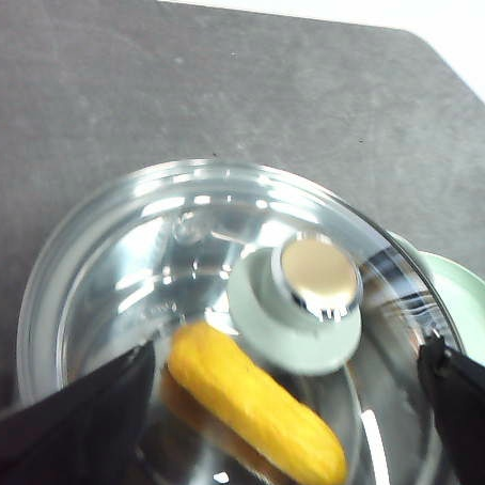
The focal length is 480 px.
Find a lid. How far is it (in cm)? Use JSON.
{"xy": [142, 262], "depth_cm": 30.4}
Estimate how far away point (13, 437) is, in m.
0.08
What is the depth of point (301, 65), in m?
0.74
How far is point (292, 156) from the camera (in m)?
0.59
